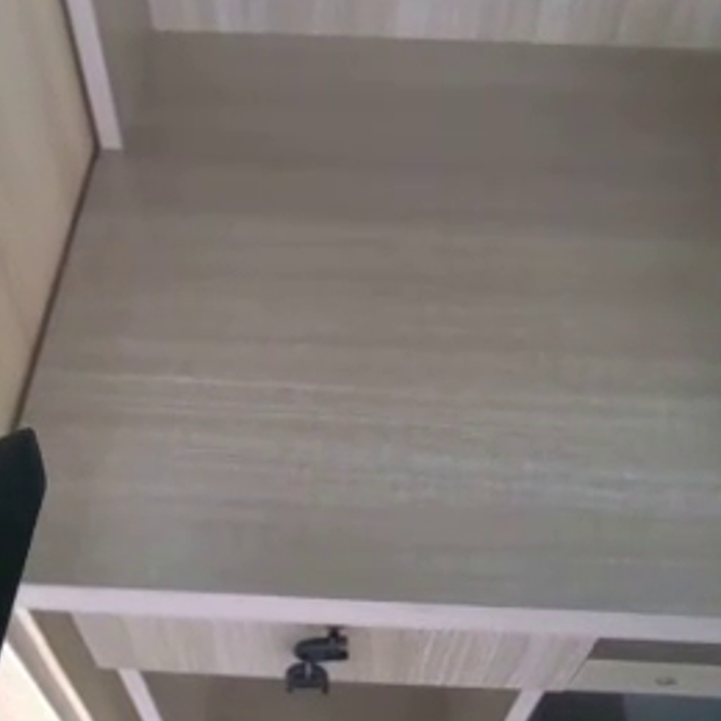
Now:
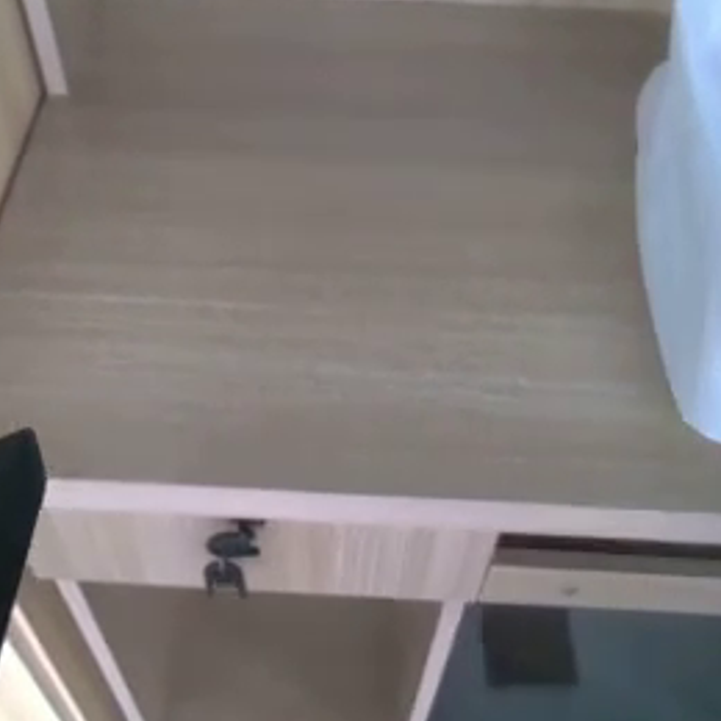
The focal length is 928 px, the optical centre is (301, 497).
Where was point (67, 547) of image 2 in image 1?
[135, 643]
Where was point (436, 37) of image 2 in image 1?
[507, 81]
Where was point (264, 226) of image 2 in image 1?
[341, 295]
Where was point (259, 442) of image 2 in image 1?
[352, 545]
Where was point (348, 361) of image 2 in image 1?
[441, 450]
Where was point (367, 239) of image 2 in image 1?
[451, 310]
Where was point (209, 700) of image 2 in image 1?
out of view
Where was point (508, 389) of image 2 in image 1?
[615, 481]
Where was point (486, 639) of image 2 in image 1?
hidden
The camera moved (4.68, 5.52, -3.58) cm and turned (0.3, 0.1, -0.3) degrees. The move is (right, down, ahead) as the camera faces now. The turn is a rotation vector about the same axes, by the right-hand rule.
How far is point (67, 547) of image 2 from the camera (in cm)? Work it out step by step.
In image 1: (135, 643)
Lens distortion: small
With the camera's turn undone = (135, 643) rotated by (-0.3, -0.1, 0.3) degrees = (132, 647)
Disparity in y = 647 - 547 = 100 px
Pixels from centre = 647 - 497 = 150 px
Depth = (focal length * move down - pixels from centre * move ahead) / disparity = (928 * 5.52 - 150 * (-3.58)) / 100 = (5122.56 - (-537)) / 100 = 5659.56 / 100 = 56.6 cm
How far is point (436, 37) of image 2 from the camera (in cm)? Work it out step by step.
In image 1: (507, 81)
Lens distortion: small
With the camera's turn undone = (507, 81) rotated by (-0.3, -0.1, 0.3) degrees = (507, 88)
Disparity in x = 507 - 436 = 71 px
Pixels from centre = 507 - 301 = 206 px
Depth = (focal length * move right - pixels from centre * move ahead) / disparity = (928 * 4.68 - 206 * (-3.58)) / 71 = (4343.04 - (-737.48)) / 71 = 5080.52 / 71 = 71.6 cm
